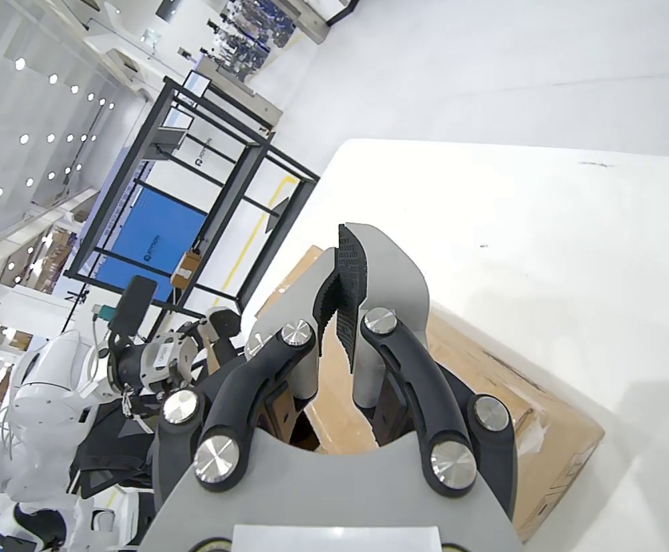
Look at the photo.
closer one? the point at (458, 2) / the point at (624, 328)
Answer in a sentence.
The point at (624, 328) sits closer.

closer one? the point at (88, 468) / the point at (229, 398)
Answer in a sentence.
The point at (229, 398) sits closer.

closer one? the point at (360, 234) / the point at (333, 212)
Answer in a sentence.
The point at (360, 234) sits closer.

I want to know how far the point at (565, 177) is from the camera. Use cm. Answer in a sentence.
The depth is 33.9 centimeters.

